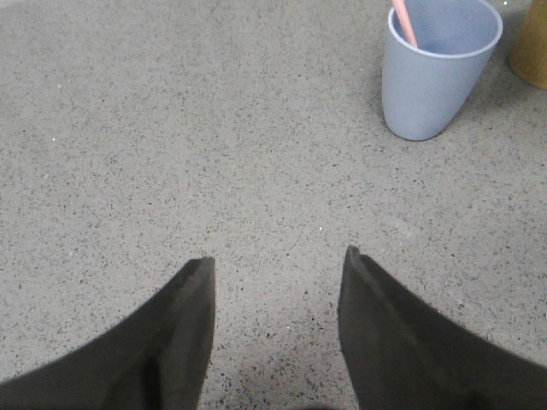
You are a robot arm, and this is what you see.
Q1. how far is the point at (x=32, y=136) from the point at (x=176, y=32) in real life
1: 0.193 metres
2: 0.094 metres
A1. 1: 0.193 metres

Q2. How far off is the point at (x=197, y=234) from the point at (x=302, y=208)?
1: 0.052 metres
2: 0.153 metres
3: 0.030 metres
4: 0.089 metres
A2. 4: 0.089 metres

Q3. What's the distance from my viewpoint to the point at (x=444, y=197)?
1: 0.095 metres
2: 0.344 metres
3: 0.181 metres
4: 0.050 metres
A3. 2: 0.344 metres

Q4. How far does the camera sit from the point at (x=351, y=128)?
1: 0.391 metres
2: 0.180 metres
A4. 1: 0.391 metres

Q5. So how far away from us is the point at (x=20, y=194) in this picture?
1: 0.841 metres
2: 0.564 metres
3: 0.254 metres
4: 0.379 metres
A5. 4: 0.379 metres

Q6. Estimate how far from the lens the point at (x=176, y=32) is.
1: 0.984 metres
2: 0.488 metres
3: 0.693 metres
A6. 2: 0.488 metres

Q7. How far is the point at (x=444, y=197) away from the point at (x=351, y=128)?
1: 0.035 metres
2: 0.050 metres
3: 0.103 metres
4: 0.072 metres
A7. 3: 0.103 metres

